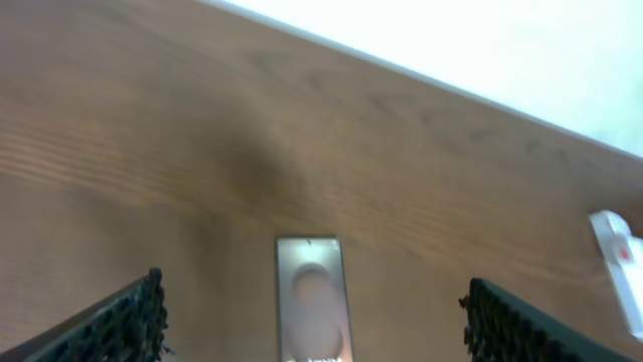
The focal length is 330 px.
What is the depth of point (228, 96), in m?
0.438
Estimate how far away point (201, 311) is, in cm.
31.6
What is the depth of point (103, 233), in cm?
31.5
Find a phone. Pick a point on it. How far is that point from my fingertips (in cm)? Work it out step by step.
Where the fingertips would meet: pixel (320, 297), depth ≈ 9.5 cm
Phone: pixel (315, 341), depth ≈ 33.8 cm
Ahead = object depth - fingertip depth = 33.8 - 9.5 = 24.3 cm
Right of the fingertips ≈ -0.7 cm
Down from the fingertips ≈ 13.2 cm
Distance = √(ahead² + right² + down²) = √(24.3² + (-0.7)² + 13.2²) = 27.7 cm
